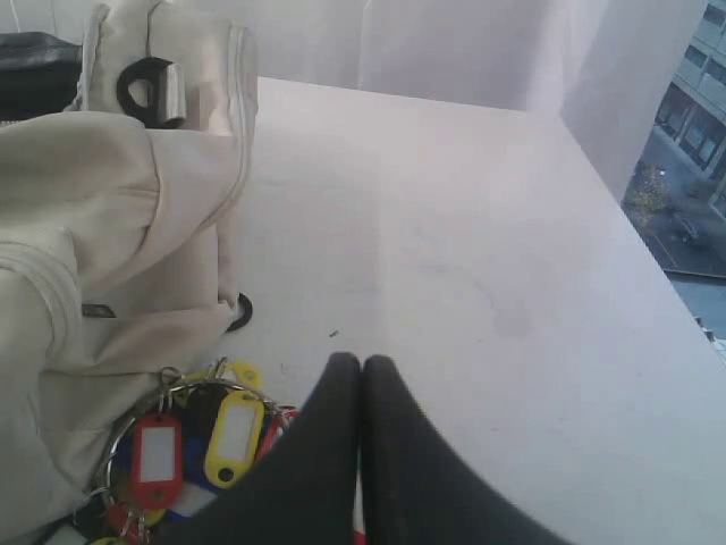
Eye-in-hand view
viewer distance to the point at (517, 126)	66.3cm
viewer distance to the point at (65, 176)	21.6cm
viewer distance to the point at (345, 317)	36.4cm
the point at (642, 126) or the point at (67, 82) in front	the point at (67, 82)
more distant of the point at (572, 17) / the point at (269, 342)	the point at (572, 17)
